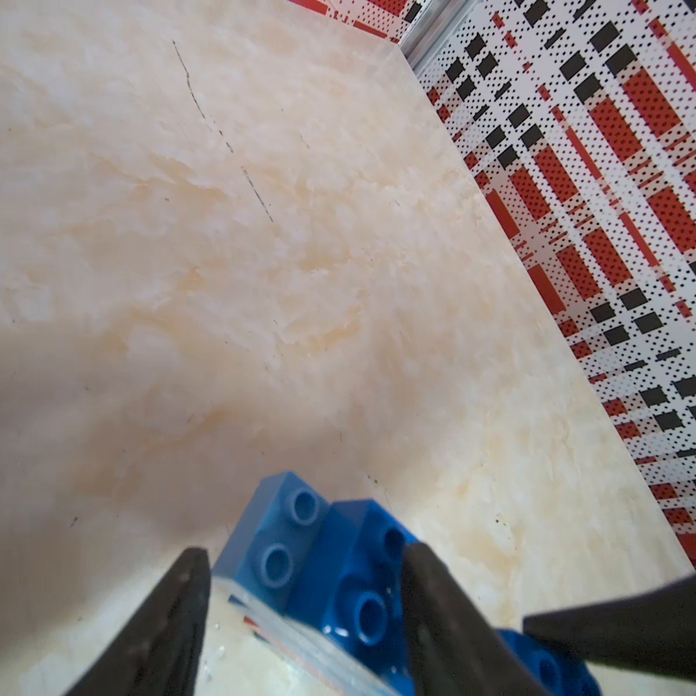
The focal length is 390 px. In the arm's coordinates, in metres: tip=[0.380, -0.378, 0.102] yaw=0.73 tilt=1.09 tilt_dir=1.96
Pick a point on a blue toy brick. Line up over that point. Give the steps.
Blue toy brick: at (283, 515)
Going straight down, the gripper lands at: (278, 566)
Gap right in the picture ≈ 0.002 m
Gap up in the picture ≈ 0.011 m
Picture right, in the arm's axes = (cos(yaw), sin(yaw)) = (cos(0.73), sin(0.73)) = (0.745, 0.667)
Picture up, in the arm's axes = (-sin(yaw), cos(yaw)) = (-0.667, 0.745)
Move = gap right × picture right + gap up × picture up = 0.002 × (0.745, 0.667) + 0.011 × (-0.667, 0.745) = (-0.006, 0.010) m
New position = tip + move = (0.380, -0.378) + (-0.006, 0.010) = (0.374, -0.368) m
Distance to move = √((-0.006)² + 0.010²) = 0.012 m
Lined up before moving (within 0.02 m)? 0.012 < 0.02, so yes
